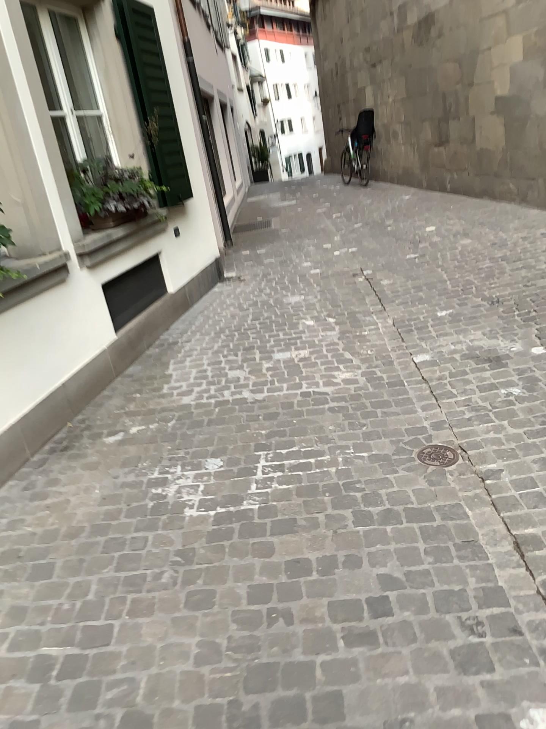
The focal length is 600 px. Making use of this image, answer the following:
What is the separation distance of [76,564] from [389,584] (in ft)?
3.71

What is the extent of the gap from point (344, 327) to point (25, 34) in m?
2.67

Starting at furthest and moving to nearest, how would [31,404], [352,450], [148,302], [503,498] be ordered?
[148,302], [31,404], [352,450], [503,498]

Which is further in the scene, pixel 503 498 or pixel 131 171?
pixel 131 171

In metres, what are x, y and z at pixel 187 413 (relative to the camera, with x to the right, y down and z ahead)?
(-0.48, 0.28, 3.32)

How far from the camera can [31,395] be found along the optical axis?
312 cm

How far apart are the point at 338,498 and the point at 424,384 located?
111 cm

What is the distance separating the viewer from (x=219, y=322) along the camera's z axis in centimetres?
481

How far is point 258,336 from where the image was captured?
437 cm

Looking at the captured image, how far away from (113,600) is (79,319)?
6.66 feet

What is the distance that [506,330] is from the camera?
12.3ft

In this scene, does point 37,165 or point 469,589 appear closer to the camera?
point 469,589

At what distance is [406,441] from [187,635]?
1352 mm

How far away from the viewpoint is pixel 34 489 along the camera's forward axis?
2.73m

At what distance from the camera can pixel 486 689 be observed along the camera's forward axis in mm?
1559

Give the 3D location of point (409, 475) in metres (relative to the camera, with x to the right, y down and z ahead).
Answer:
(0.57, 0.47, 2.51)

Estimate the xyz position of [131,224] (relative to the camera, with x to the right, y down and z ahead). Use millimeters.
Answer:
(-1026, -982, 4301)

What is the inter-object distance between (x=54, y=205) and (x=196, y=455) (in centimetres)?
172

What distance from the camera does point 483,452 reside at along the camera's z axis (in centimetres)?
258

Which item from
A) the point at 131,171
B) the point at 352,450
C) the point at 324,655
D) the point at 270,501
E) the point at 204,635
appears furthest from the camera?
the point at 131,171

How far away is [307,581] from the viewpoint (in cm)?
200

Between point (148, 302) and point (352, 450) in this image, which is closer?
point (352, 450)

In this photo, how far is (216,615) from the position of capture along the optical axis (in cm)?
191
